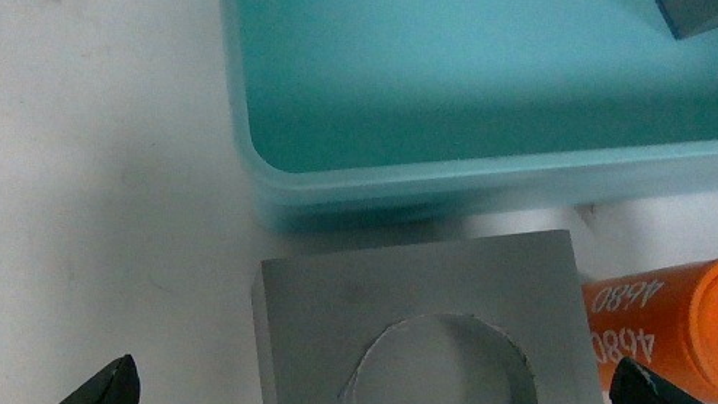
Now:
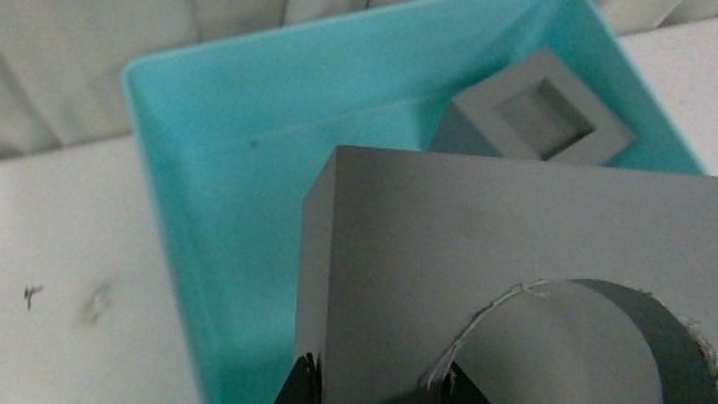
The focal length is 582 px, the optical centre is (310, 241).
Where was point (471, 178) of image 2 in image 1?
moved
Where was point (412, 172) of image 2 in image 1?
moved
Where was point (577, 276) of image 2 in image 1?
moved
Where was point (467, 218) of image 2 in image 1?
moved
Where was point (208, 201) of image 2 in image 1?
out of view
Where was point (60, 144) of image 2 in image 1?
out of view
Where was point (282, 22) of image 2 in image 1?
out of view
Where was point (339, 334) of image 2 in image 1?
moved
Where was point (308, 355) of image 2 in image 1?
on the gripper
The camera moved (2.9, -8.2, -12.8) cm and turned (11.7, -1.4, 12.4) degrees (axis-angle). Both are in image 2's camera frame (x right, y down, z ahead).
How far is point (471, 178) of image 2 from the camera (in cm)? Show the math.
Match in image 1: it moved, so can't triangulate
Depth by eye ≈ 9.9 cm
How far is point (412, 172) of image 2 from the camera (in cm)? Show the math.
Match in image 1: it moved, so can't triangulate
Depth by eye ≈ 9.9 cm
